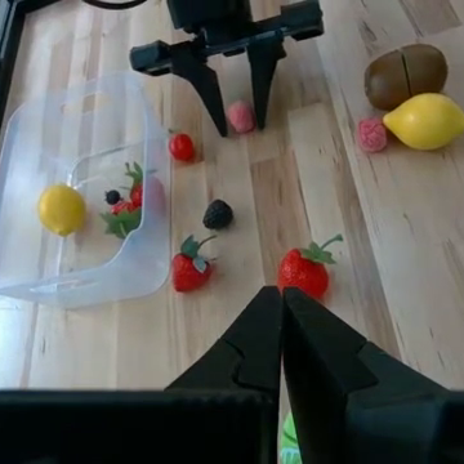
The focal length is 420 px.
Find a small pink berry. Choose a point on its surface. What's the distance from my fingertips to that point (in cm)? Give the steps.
Where the fingertips would meet: at (288, 309), depth ≈ 11.0 cm
Small pink berry: at (370, 126), depth ≈ 34.2 cm
Ahead = object depth − fingertip depth = 34.2 − 11.0 = 23.2 cm
Right of the fingertips ≈ 8.9 cm
Down from the fingertips ≈ -10.8 cm
Total distance = √(ahead² + right² + down²) = √(23.2² + 8.9² + (-10.8)²) = 27.1 cm
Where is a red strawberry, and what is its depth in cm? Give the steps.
Position in the image: (190, 264)
Opposite edges: (191, 291), (193, 237)
Size in the image = √((193 − 191)² + (291 − 237)²) = 54 px
Actual size ≈ 4.6 cm
Distance from the camera = focal length × actual size ÷ size in the image = 420 × 4.6 ÷ 54 = 35.8 cm
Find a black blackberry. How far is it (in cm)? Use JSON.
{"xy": [218, 217], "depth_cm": 35.0}
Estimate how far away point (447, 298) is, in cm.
28.4
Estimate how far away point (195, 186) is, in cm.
38.9
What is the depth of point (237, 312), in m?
0.324
